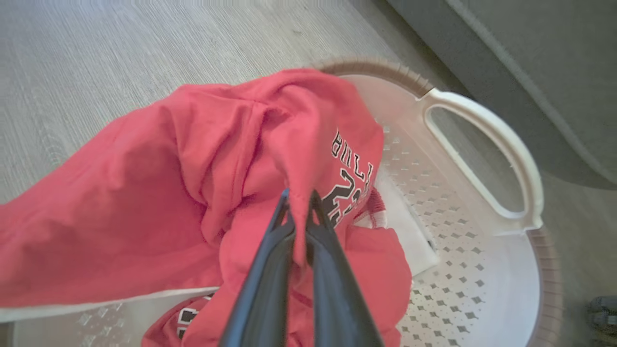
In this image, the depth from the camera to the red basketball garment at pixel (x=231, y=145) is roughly 12 centimeters.
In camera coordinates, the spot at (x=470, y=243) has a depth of 19 centimeters.
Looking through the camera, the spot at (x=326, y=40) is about 35 centimeters away.
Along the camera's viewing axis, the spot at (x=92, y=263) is 12 centimeters out.
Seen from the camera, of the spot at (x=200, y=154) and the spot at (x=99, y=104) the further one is the spot at (x=99, y=104).
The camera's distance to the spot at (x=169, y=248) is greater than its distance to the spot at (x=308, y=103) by 4 centimeters.
